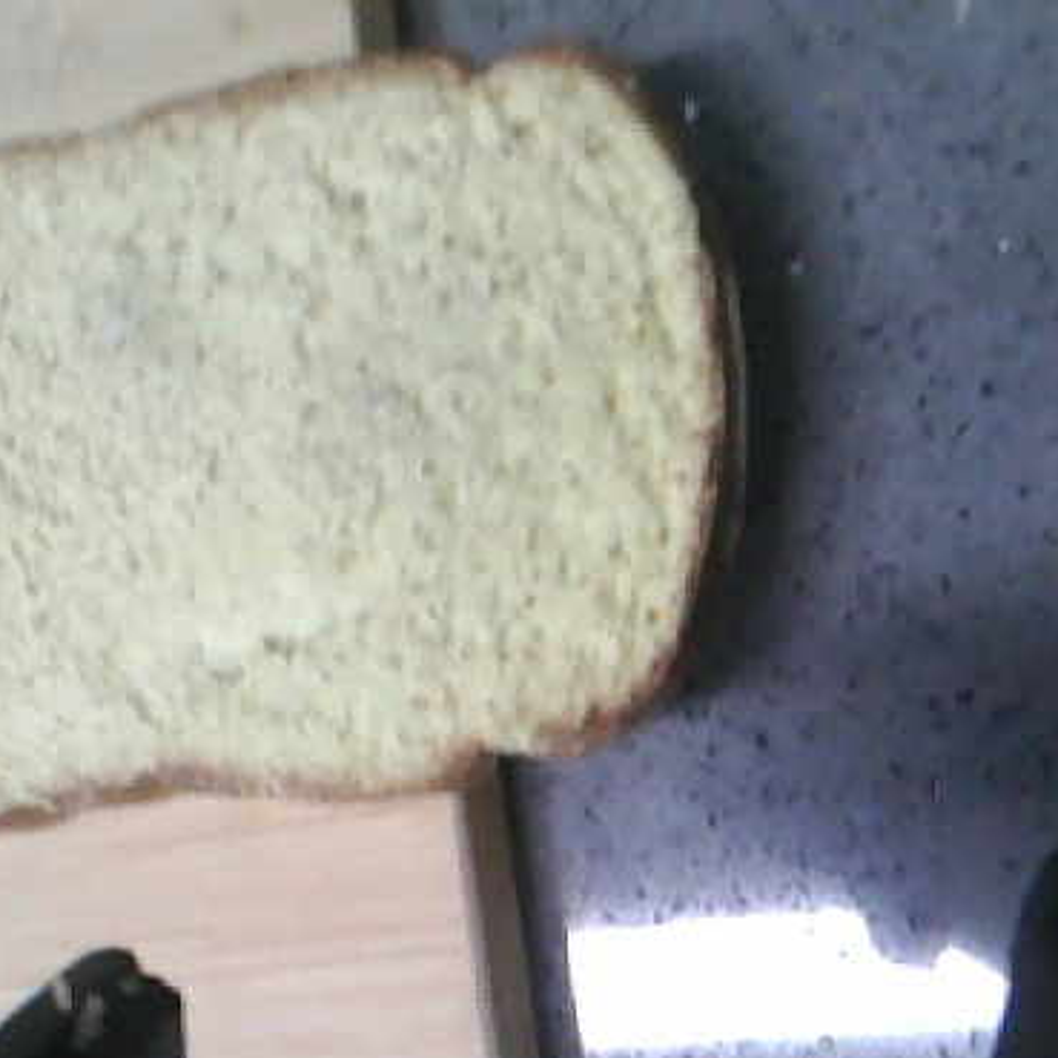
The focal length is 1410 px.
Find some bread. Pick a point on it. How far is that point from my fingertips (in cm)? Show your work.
Where the fingertips would meet: pixel (589, 1042), depth ≈ 11.7 cm
Bread: pixel (328, 385), depth ≈ 21.8 cm
Ahead = object depth − fingertip depth = 21.8 − 11.7 = 10.1 cm
Right of the fingertips ≈ -3.8 cm
Down from the fingertips ≈ -7.4 cm
Total distance = √(ahead² + right² + down²) = √(10.1² + (-3.8)² + (-7.4)²) = 13.1 cm
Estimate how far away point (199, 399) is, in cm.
22.8
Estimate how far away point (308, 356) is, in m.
0.220
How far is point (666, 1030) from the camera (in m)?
0.230
